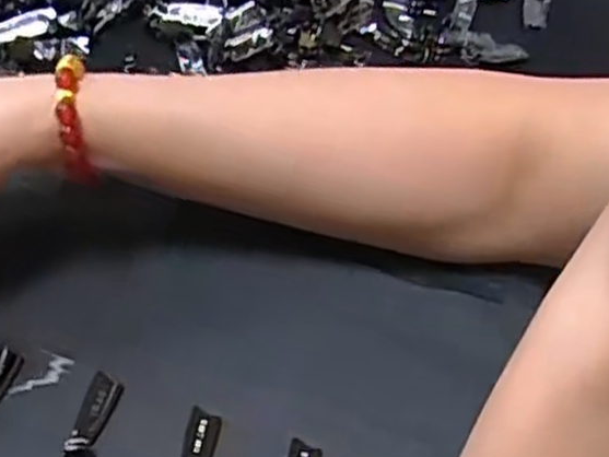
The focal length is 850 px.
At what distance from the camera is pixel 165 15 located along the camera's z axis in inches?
18.57

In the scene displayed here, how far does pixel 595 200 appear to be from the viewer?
1.093 feet

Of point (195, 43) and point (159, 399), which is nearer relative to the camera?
point (159, 399)

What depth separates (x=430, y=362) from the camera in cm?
35.0

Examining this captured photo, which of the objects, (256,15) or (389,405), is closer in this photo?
(389,405)

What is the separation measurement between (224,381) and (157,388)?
0.086 ft

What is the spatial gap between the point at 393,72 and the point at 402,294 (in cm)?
9.5

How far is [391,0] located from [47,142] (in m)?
0.23

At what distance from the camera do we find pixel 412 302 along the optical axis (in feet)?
1.21

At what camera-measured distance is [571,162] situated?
0.33 meters

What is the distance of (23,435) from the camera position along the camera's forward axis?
336 mm

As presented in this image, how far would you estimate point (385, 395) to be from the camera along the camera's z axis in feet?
1.12

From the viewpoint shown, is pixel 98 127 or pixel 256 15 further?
pixel 256 15

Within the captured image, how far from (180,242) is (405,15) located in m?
0.19

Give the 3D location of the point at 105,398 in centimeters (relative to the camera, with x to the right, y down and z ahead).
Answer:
(-7.8, 6.7, 34.2)

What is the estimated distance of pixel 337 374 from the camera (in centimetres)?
34.6

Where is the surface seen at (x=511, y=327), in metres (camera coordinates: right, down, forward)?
(0.088, 0.042, 0.355)

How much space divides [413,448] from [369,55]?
22.7 centimetres

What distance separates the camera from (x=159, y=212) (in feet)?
1.27

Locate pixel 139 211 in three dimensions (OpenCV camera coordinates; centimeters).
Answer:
(-7.3, -0.7, 39.0)

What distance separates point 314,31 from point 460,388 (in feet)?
0.72
